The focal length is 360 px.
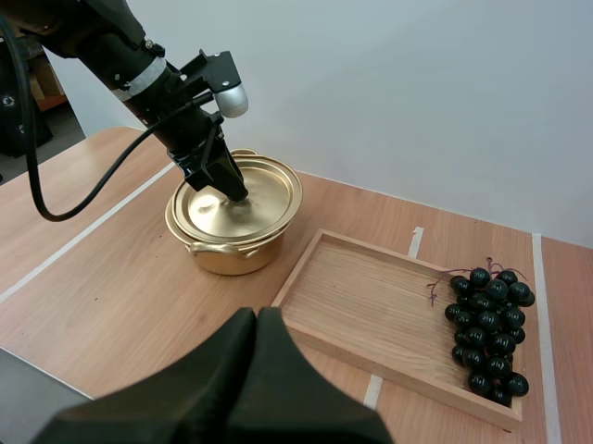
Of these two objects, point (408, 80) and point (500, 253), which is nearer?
point (408, 80)

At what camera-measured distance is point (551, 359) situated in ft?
1.272

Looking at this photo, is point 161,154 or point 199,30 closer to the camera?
point 199,30

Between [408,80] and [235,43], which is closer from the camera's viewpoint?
[408,80]

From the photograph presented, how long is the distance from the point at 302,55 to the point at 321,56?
0.028m

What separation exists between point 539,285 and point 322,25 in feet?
1.459

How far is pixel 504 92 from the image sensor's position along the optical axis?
0.437 meters

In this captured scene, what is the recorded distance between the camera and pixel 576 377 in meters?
0.372

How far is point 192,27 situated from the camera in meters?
0.550

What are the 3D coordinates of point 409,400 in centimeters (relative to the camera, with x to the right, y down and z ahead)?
(10.9, 17.4, 35.3)

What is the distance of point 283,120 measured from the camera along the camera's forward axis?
1.946ft

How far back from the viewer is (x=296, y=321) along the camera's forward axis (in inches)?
16.06

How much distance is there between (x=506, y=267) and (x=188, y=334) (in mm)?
419

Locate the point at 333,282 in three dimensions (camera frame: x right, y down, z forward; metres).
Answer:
(0.043, 0.072, 0.452)

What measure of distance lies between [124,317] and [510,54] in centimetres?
54.2

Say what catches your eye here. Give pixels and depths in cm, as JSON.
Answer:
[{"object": "wooden tray", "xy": [361, 296], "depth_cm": 43.6}]

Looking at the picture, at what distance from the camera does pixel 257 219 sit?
17.41 inches

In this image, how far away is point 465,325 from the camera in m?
0.369
